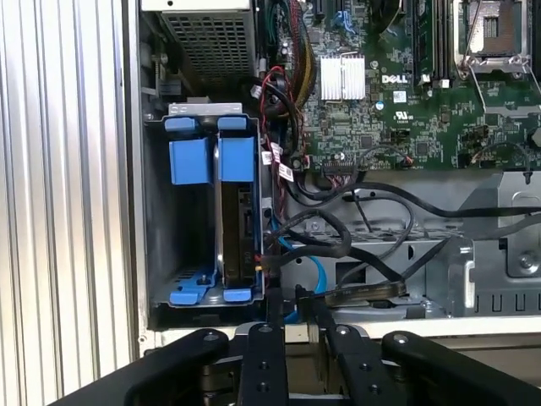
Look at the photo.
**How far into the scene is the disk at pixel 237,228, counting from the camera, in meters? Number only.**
0.209

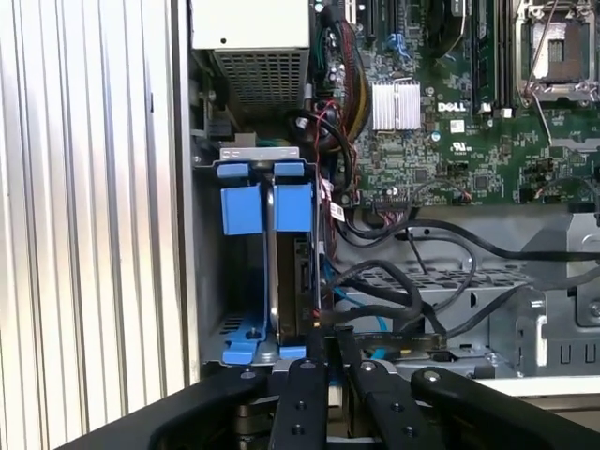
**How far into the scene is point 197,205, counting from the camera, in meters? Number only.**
0.206

